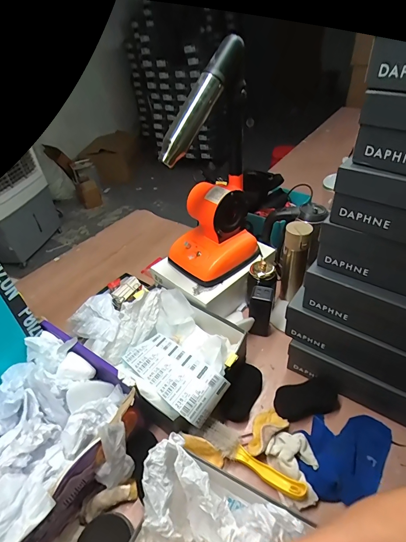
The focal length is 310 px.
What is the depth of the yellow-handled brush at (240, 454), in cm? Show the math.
Opposite edges: (204, 425), (304, 498)
Real span across the line of sight ≈ 22.9 cm
Apparent span = √((304 - 204)² + (498 - 425)²) = 124 px
Distance from the camera = focal length × real span / apparent span = 310 × 22.9 / 124 = 57.2 cm
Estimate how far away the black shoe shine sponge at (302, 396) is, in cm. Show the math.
Opposite edges: (273, 407), (339, 391)
Real span across the line of sight ≈ 14.2 cm
Apparent span = √((339 - 273)² + (407 - 391)²) = 68 px
Distance from the camera = focal length × real span / apparent span = 310 × 14.2 / 68 = 64.7 cm
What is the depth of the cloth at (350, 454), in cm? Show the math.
Opposite edges: (297, 458), (387, 458)
Real span across the line of sight ≈ 16.8 cm
Apparent span = 387 - 297 = 90 px
Distance from the camera = focal length × real span / apparent span = 310 × 16.8 / 90 = 57.9 cm
